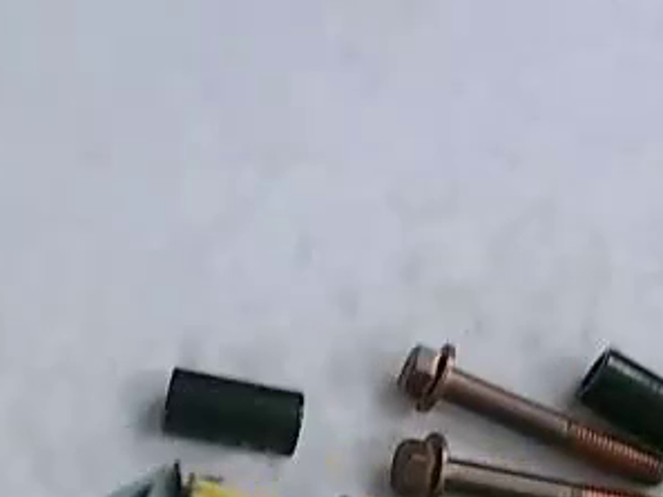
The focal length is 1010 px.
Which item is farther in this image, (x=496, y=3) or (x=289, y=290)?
(x=496, y=3)

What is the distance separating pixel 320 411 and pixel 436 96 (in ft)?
0.334

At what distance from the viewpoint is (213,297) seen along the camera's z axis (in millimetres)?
251

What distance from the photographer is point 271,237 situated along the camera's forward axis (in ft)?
0.863

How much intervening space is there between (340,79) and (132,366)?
0.343ft

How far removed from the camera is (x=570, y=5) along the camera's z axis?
0.320 metres

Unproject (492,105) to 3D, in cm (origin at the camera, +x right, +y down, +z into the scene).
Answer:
(4.5, -4.0, 29.7)

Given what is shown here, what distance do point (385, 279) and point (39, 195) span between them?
0.300ft

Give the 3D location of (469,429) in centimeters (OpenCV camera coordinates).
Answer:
(3.4, 4.5, 25.1)

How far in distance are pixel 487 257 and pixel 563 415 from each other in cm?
4.7

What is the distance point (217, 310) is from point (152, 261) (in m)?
0.021

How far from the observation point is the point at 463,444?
249 mm

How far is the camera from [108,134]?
265 mm

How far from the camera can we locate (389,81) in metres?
0.293

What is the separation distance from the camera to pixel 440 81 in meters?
0.297

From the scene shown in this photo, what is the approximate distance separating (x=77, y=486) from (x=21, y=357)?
34 mm

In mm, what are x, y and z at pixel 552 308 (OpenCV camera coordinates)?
(58, 16, 272)

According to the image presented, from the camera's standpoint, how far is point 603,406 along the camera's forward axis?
0.837 ft

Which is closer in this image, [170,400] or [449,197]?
[170,400]

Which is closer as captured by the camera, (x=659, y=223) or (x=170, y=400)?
(x=170, y=400)

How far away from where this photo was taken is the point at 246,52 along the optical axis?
0.940ft
